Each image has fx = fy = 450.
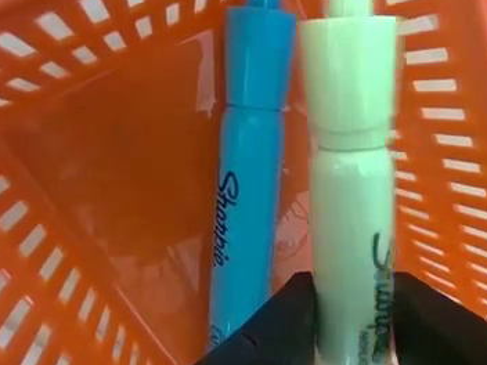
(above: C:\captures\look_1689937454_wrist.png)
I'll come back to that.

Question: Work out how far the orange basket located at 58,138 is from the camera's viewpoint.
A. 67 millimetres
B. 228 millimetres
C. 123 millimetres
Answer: C

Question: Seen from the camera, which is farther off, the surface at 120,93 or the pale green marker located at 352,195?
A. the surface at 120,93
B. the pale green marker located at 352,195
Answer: A

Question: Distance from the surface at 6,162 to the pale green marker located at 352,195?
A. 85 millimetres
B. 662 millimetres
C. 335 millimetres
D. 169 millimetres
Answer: A

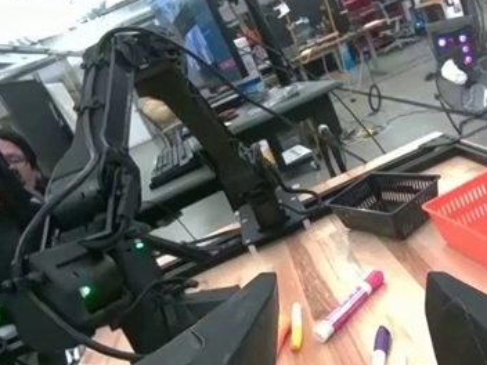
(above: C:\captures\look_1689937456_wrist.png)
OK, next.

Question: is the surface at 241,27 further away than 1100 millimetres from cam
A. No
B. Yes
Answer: B

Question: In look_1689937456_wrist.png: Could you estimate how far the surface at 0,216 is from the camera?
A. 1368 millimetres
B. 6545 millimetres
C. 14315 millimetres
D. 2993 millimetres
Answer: A

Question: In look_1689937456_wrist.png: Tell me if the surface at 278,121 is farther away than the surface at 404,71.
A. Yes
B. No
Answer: B

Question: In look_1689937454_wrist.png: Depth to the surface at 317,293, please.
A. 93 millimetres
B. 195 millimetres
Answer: A

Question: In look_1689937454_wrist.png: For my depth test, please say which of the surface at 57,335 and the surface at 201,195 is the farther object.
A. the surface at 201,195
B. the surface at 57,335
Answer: A

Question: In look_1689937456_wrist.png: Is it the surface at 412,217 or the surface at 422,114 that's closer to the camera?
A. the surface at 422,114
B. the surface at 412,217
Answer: B

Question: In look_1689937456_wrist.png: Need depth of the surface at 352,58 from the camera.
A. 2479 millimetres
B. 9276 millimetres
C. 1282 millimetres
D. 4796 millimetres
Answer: D

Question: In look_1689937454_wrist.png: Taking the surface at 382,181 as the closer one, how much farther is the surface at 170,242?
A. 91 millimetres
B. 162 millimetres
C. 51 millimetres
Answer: C

